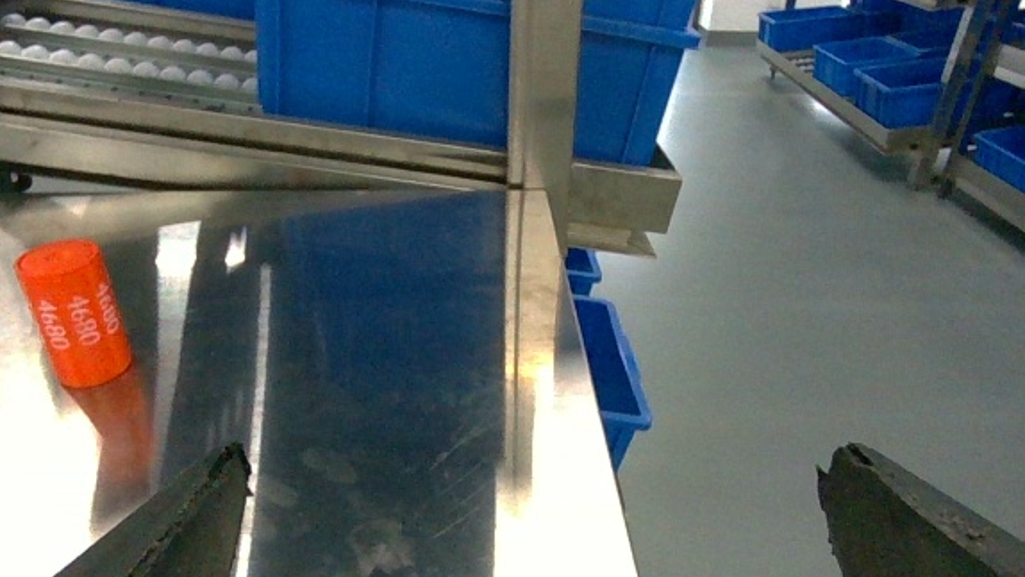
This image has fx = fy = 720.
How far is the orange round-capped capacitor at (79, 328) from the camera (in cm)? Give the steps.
Actual size ≈ 9.1 cm
Opposite edges: (53, 243), (97, 385)
Apparent size = √((97 − 53)² + (385 − 243)²) = 149 px
Depth = focal length × actual size ÷ apparent size = 720 × 9.1 ÷ 149 = 44.0 cm
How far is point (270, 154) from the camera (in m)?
0.765
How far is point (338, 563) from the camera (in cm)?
33.4
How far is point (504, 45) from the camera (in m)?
0.752
